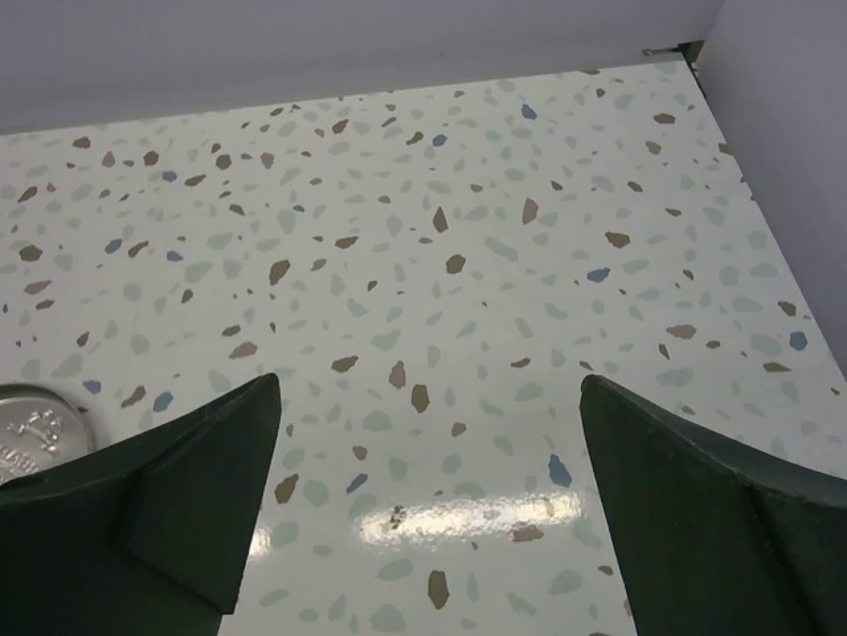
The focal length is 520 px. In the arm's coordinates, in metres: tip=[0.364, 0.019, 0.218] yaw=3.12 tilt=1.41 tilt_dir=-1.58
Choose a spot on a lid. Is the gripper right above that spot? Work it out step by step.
Lid: at (33, 433)
Where the gripper would land: (453, 521)
Error right in the picture ~ -0.290 m
Error up in the picture ~ 0.058 m
Picture right, in the arm's axes = (cos(yaw), sin(yaw)) = (cos(3.12), sin(3.12)) = (-1.000, 0.022)
Picture up, in the arm's axes = (-sin(yaw), cos(yaw)) = (-0.022, -1.000)
Move = error right * picture right + error up * picture up = -0.290 * (-1.000, 0.022) + 0.058 * (-0.022, -1.000) = (0.289, -0.064) m
Goal = tip + move = (0.364, 0.019) + (0.289, -0.064) = (0.653, -0.045) m
Length of the move = sqrt(0.289**2 + (-0.064)**2) = 0.296 m
Lined up (within 0.02 m)? 0.296 >= 0.02, so no
